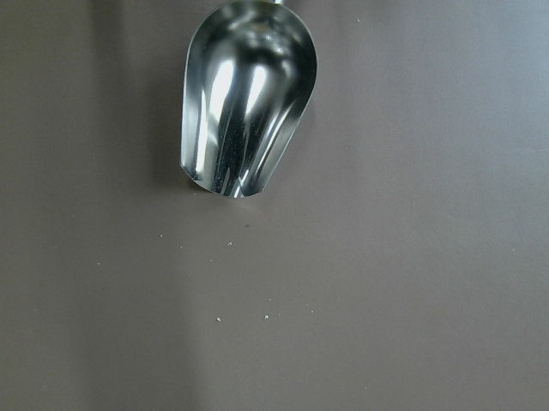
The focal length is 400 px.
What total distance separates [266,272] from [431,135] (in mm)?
183

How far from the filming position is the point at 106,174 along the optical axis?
1.057 ft

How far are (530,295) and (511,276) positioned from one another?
2.4 cm

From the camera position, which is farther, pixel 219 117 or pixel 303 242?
pixel 303 242

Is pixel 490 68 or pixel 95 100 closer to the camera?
pixel 95 100

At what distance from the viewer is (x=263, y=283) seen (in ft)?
1.079

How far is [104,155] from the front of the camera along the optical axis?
322 mm

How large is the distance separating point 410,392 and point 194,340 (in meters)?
0.187

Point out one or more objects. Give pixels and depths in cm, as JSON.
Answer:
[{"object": "metal scoop", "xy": [247, 95], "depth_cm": 30.7}]

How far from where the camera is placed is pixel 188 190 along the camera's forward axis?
1.071 ft

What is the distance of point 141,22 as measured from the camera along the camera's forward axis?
1.073 ft

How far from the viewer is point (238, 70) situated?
0.306 m

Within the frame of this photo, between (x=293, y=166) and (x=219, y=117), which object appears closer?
(x=219, y=117)

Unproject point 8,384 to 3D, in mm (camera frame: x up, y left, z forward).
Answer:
(-143, 212, 313)

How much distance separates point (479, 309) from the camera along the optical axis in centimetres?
34.1

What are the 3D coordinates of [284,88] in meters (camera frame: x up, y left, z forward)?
(0.090, -0.007, 0.307)

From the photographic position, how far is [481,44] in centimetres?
34.6

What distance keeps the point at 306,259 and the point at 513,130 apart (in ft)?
0.703
